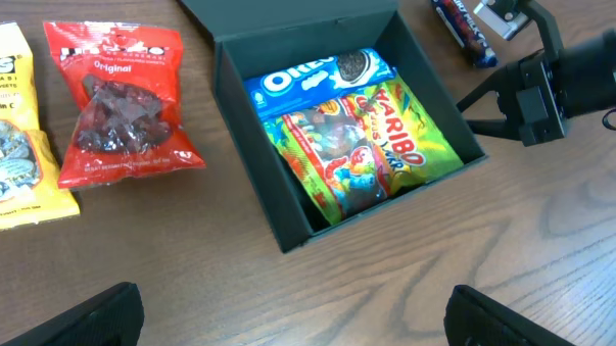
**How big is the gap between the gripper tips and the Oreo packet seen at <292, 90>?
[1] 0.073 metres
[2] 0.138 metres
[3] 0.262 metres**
3

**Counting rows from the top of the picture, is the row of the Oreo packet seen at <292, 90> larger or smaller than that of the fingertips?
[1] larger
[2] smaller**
2

